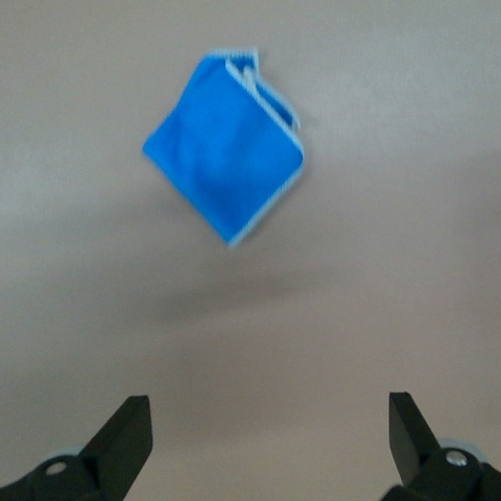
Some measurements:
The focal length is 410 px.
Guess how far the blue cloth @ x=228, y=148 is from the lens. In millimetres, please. 402mm
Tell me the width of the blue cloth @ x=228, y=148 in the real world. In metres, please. 0.138m
